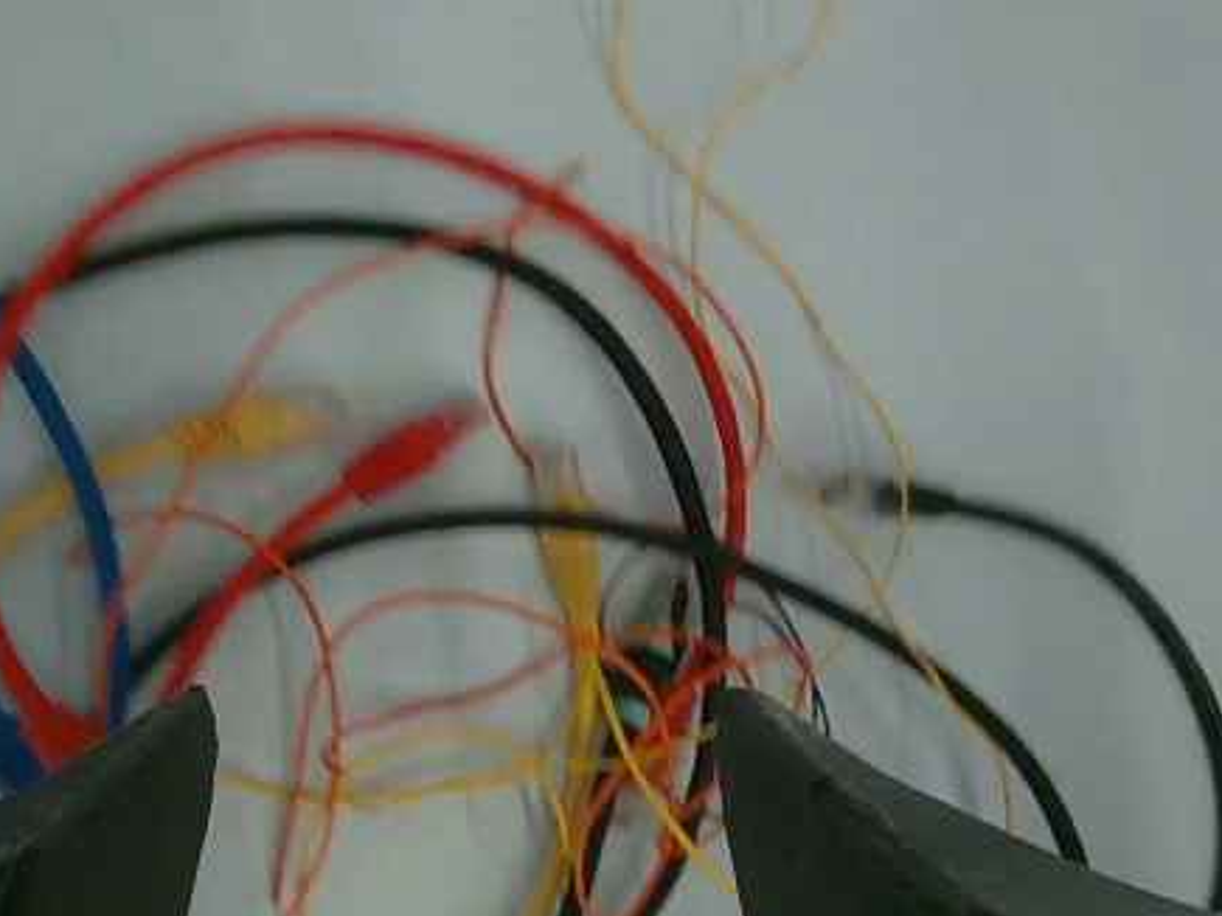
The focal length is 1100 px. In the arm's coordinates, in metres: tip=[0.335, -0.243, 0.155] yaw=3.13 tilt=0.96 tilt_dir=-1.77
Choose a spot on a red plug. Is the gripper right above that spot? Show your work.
Red plug: pixel (405, 453)
Spot straight below the gripper: (329, 687)
Gap right in the picture: about 0.018 m
Gap up in the picture: about 0.059 m
Picture right, in the arm's axes = (cos(yaw), sin(yaw)) = (cos(3.13), sin(3.13)) = (-1.000, 0.012)
Picture up, in the arm's axes = (-sin(yaw), cos(yaw)) = (-0.012, -1.000)
Move = gap right * picture right + gap up * picture up = 0.018 * (-1.000, 0.012) + 0.059 * (-0.012, -1.000) = (-0.019, -0.059) m
New position = tip + move = (0.335, -0.243) + (-0.019, -0.059) = (0.316, -0.302) m
Length of the move = sqrt((-0.019)^2 + (-0.059)^2) = 0.062 m
Lined up (within 0.02 m)? 0.062 >= 0.02, so no
